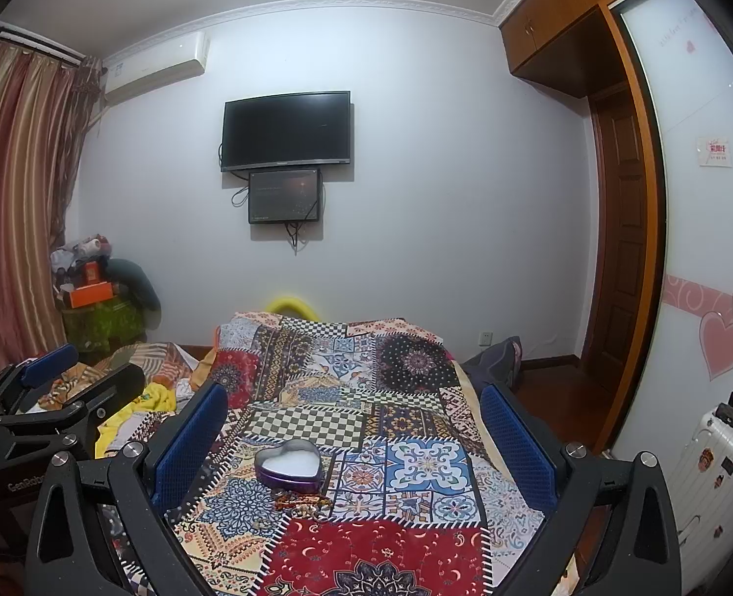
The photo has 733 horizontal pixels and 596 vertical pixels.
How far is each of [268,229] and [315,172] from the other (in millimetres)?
418

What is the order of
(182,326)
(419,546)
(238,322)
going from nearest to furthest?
(419,546) < (238,322) < (182,326)

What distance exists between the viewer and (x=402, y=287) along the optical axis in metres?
1.737

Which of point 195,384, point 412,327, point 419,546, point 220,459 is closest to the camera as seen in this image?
point 419,546

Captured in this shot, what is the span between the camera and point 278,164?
1467mm

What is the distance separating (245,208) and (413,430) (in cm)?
151.4

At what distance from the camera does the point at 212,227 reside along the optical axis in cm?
158.5

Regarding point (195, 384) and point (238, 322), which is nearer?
point (195, 384)

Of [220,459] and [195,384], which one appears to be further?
[195,384]

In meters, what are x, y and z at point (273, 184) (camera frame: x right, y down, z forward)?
(-0.492, -0.606, 1.487)

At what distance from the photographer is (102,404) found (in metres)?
0.092

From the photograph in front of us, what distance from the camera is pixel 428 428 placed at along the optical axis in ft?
1.728

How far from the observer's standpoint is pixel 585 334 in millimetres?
1820

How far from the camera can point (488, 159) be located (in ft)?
5.192

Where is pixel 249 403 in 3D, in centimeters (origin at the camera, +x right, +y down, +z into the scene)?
(-31.0, 28.2, 73.5)

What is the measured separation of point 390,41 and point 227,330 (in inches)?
73.05

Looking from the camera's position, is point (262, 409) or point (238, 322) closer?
point (262, 409)

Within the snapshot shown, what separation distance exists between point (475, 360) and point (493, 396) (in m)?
1.736

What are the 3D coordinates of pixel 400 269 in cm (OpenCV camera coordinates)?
(19.2, -16.0, 171.1)

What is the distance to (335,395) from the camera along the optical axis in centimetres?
68.7

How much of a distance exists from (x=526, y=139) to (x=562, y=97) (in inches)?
23.05

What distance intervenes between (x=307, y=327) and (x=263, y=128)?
1139 millimetres

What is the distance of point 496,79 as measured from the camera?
1453 mm
